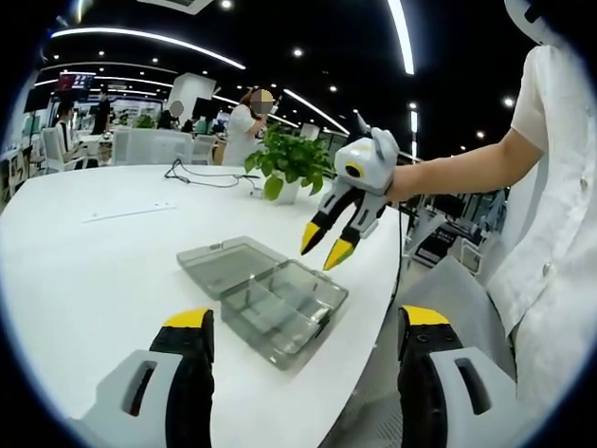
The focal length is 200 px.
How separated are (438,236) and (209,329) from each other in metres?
3.164

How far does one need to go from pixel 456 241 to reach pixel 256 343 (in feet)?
9.889

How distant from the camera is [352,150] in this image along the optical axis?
23.3 centimetres

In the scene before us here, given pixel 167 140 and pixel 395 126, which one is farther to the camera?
pixel 395 126

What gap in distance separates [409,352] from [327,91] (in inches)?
204.03

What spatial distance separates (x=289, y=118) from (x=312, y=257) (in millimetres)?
5690

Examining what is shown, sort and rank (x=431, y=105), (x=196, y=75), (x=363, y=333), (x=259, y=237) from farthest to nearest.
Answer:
(x=196, y=75), (x=431, y=105), (x=259, y=237), (x=363, y=333)

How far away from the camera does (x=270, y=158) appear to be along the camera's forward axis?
0.705 meters

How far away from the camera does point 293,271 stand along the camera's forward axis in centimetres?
33.9

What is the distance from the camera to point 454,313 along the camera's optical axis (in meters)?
0.196

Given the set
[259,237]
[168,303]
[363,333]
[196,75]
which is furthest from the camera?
[196,75]

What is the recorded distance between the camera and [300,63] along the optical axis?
10.301ft

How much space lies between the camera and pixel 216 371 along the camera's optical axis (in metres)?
0.158

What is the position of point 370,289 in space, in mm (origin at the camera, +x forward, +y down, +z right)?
(396, 143, 156)

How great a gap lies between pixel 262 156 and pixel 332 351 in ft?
2.233

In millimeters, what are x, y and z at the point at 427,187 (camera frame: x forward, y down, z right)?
(275, -60, 212)

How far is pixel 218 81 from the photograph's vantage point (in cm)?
426.5

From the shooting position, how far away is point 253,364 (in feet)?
0.603

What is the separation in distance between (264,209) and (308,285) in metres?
0.411

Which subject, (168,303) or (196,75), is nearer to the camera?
(168,303)

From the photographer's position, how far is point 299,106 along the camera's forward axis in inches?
198.25

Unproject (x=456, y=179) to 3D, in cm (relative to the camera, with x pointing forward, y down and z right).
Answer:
(25.1, -7.4, 26.3)
